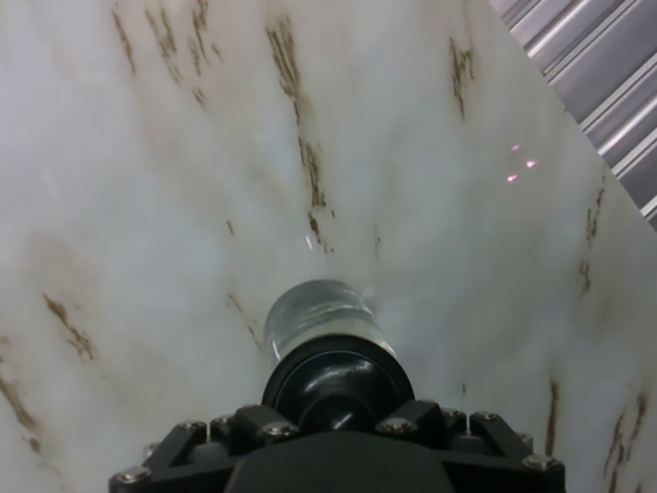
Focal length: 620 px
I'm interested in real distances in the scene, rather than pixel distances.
Kindly provide the distance between point column 534, row 427 and point column 582, row 334.
=> 7.6 cm
How far away does point column 19, row 166 sit from the point where this was shot?
=> 30.7 cm
how far away is point column 534, row 427 from the camera in this shot
=> 43.6 cm
Find the distance between point column 479, row 384 and the camera.
=> 41.2 cm
